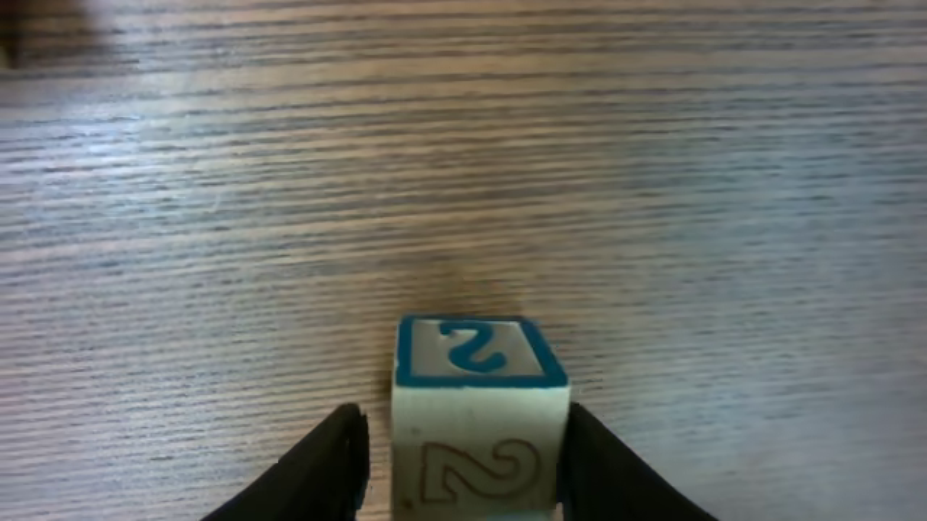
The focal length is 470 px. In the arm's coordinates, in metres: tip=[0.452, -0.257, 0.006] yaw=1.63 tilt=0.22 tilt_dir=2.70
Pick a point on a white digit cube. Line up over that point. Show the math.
White digit cube: at (481, 385)
Going straight down, the gripper lands at: (461, 428)
Offset right in the picture ≈ 0.001 m
Offset up in the picture ≈ 0.017 m
Picture right, in the arm's axes = (cos(yaw), sin(yaw)) = (cos(1.63), sin(1.63)) = (-0.059, 0.998)
Picture up, in the arm's axes = (-sin(yaw), cos(yaw)) = (-0.998, -0.059)
Move = offset right · picture right + offset up · picture up = 0.001 · (-0.059, 0.998) + 0.017 · (-0.998, -0.059) = (-0.017, 0.000) m
Goal = tip + move = (0.452, -0.257) + (-0.017, 0.000) = (0.435, -0.257) m
Distance to move = √((-0.017)² + 0.000²) = 0.017 m
Lined up already (within 0.02 m)? 0.017 < 0.02, so yes
